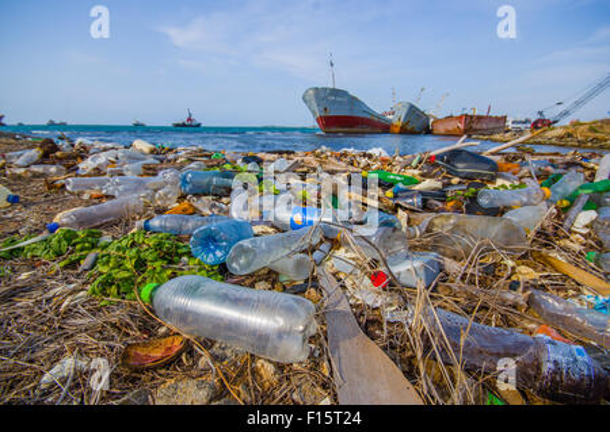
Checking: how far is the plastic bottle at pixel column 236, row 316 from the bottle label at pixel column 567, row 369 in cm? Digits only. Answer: 46
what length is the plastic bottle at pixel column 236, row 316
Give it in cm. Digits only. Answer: 28
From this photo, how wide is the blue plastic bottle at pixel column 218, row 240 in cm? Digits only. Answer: 8
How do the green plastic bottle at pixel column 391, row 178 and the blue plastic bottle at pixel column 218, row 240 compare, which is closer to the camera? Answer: blue plastic bottle
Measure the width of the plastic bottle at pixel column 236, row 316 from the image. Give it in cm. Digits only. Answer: 9
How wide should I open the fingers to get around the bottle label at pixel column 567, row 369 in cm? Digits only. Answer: 9
